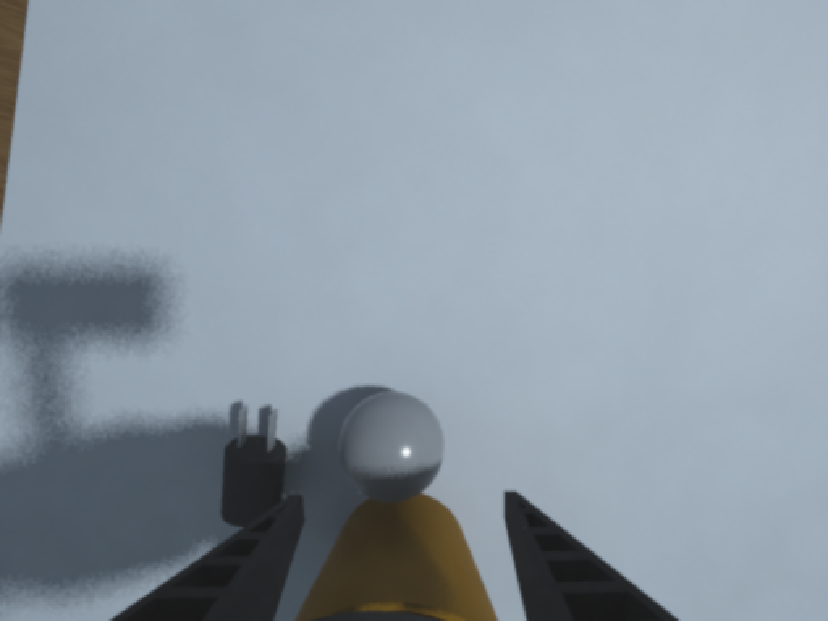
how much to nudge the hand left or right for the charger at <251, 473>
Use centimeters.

6.4 cm to the left.

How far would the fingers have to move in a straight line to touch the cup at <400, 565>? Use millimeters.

Approximately 24 mm.

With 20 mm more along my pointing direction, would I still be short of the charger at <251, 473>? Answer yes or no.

Yes.

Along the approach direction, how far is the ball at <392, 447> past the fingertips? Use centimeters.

Approximately 1.8 cm.

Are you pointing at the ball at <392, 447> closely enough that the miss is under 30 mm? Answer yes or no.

Yes.

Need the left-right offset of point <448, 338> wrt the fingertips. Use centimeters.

1.7 cm to the right.

